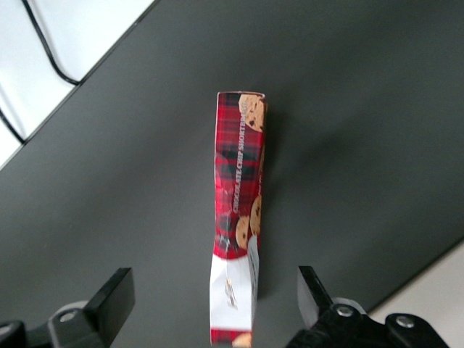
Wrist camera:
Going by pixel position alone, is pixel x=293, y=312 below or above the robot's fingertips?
Below.
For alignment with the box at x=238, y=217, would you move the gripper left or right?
Right.
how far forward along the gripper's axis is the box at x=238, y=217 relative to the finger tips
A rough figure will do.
8 cm.
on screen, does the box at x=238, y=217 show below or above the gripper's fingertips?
Above.
